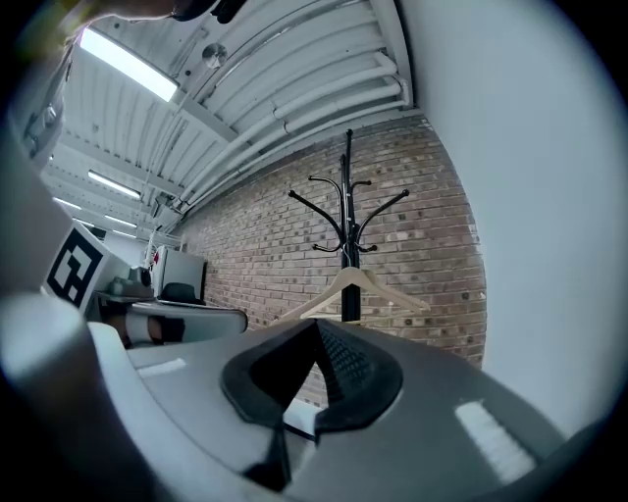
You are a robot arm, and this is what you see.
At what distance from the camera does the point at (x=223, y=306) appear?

134 cm

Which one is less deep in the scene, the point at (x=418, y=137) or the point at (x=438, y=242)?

the point at (x=438, y=242)

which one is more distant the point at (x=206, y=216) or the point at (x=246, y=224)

the point at (x=206, y=216)

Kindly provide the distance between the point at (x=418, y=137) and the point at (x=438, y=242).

78 cm

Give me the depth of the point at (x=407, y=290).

67 cm

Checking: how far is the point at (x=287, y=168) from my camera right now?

132 cm

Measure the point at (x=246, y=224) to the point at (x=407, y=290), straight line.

147 cm

